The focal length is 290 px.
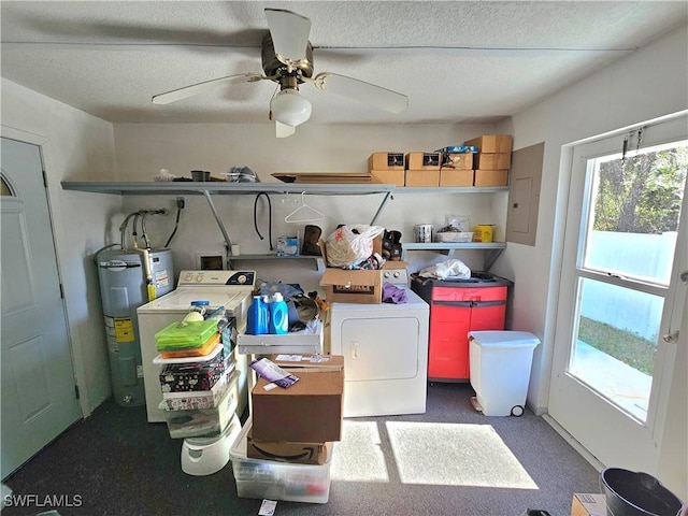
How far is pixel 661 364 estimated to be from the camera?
142 cm

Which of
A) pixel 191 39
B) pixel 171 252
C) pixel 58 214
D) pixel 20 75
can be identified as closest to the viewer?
pixel 191 39

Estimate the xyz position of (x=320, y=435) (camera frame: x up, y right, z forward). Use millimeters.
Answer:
(-884, -115, 1460)

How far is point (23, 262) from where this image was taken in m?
1.76

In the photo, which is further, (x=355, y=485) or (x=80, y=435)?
(x=80, y=435)

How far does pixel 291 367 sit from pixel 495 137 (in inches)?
91.6

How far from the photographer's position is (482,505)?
4.99 feet

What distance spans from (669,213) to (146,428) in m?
3.37

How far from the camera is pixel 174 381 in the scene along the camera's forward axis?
1.61 metres

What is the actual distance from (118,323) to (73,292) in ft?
1.16

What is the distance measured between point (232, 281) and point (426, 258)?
5.79 ft

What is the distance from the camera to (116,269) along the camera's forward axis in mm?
2154

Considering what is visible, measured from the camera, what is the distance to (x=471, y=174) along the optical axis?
8.02ft

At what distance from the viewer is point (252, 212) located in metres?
2.67

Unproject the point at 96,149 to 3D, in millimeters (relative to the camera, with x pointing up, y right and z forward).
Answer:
(864, -1982, 2350)

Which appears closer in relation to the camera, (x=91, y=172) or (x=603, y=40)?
(x=603, y=40)

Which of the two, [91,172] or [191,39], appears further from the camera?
[91,172]

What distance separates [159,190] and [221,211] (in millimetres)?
528

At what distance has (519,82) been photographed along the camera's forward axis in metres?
1.79

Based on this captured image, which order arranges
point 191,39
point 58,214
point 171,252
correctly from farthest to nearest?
point 171,252
point 58,214
point 191,39

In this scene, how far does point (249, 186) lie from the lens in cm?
204

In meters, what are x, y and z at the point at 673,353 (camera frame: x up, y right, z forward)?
(-0.44, 1.53, 1.37)

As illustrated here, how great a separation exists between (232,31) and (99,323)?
7.63 feet
